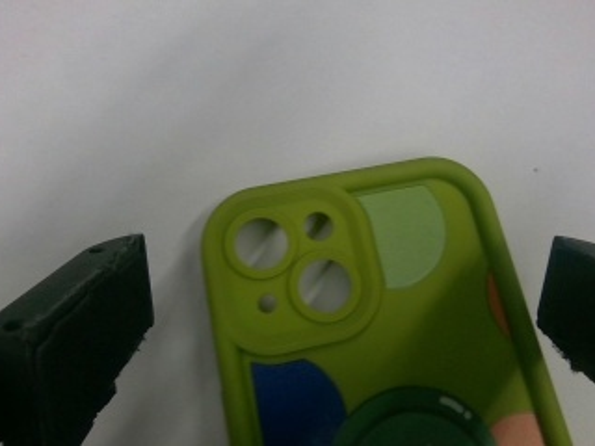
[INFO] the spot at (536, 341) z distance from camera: 98 mm.
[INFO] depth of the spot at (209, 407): 100 mm.
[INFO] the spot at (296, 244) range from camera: 99 mm.
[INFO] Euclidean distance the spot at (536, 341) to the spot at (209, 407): 83 mm.
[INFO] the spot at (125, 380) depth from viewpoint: 101 mm.
